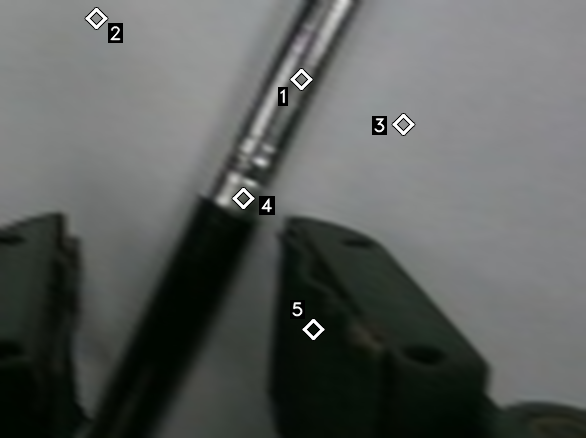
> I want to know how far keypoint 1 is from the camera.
It's 10.7cm away.
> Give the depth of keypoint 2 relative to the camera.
It's 10.6cm away.
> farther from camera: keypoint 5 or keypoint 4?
Keypoint 4, by depth.
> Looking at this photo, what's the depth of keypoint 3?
11.0cm.
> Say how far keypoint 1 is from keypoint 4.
Roughly 1.5cm in a straight line.
